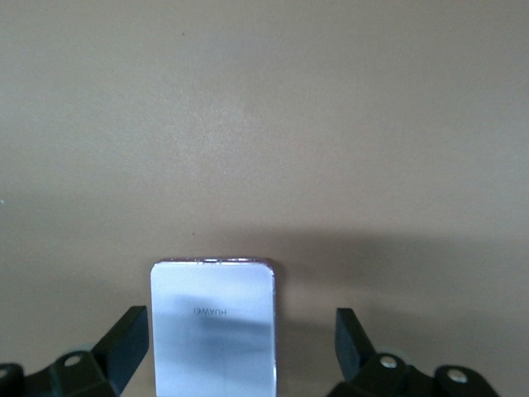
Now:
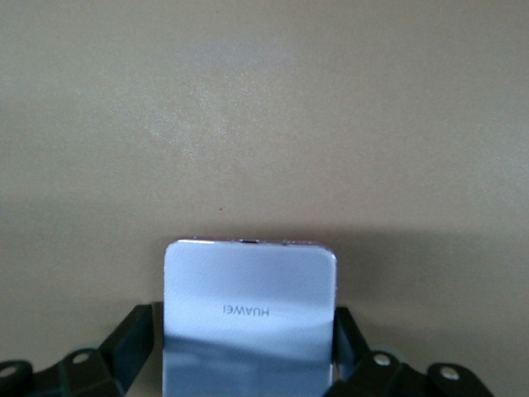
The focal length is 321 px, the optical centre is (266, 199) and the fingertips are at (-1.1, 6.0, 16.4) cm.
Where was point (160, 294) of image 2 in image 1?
[149, 300]
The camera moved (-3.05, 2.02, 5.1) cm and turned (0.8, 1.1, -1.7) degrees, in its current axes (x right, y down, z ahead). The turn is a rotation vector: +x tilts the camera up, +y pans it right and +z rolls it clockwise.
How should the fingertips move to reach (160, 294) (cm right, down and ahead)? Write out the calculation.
In image 1: (149, 300)
Lens distortion: small
Without the rotation = (149, 300) rotated by (-0.8, -1.1, 1.7) degrees = (138, 302)
Disparity in x = 138 − 160 = -22 px
Pixels from centre = 138 − 266 = -128 px
Depth = (focal length × move right − pixels from centre × move ahead) / disparity = (321 × (-3.05) − (-128) × 5.1) / (-22) = (-979.05 − (-652.8)) / (-22) = -326.25 / (-22) = 14.8 cm
Right of the camera = (x − centre x) × depth / focal length = (160 − 266) × 14.8 / 321 = -4.9 cm
Down from the camera = (y − centre y) × depth / focal length = (294 − 199) × 14.8 / 321 = 4.4 cm
Offset = (right, down, depth) − fingertips = (-4.9, 4.4, 14.8) − (-1.1, 6.0, 16.4) = (-3.8, -1.6, -1.6) cm
Between the fingers? maybe
